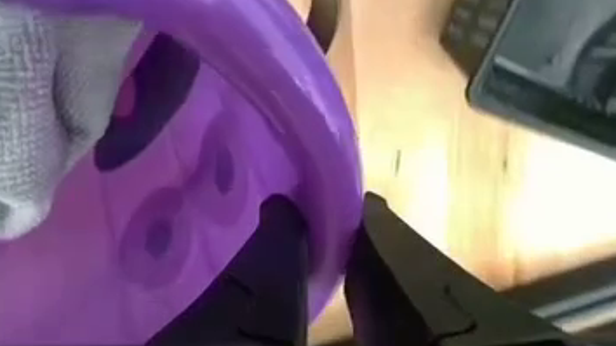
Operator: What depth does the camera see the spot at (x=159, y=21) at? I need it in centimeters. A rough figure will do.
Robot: ~7 cm
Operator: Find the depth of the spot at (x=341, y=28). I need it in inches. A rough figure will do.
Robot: ~9 in
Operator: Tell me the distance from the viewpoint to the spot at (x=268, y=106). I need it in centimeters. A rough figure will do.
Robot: ~8 cm
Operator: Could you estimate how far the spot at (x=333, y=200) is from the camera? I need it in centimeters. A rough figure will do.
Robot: ~9 cm
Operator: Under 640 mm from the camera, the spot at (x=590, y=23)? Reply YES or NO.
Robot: YES
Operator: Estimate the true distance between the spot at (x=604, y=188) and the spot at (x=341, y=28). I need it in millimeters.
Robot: ~185 mm
